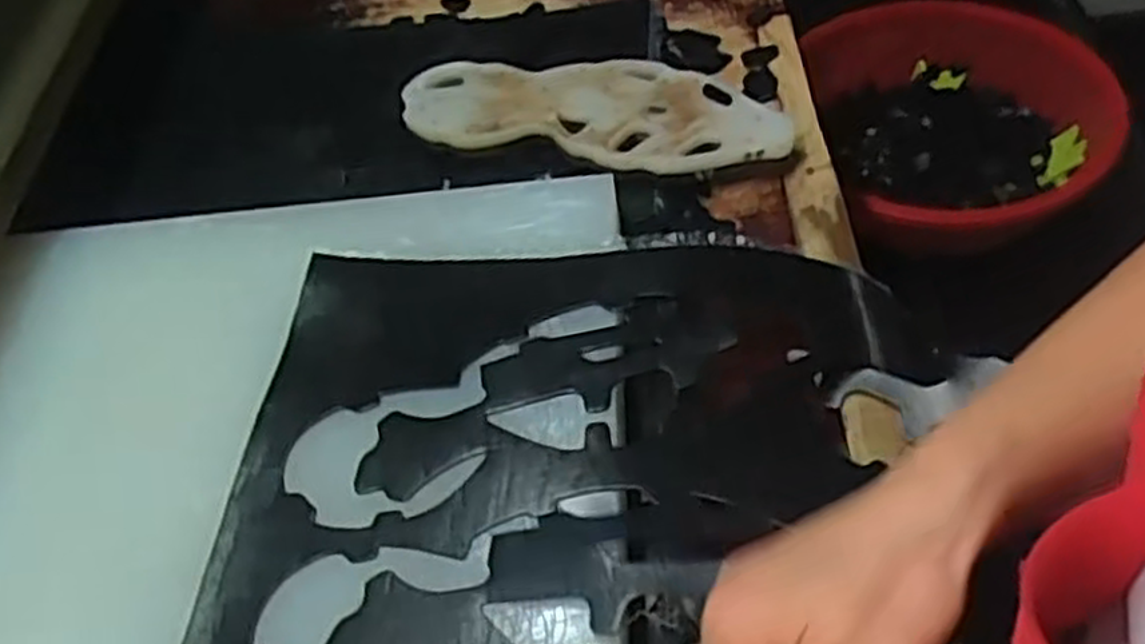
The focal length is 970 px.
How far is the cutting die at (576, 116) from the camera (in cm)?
69.2
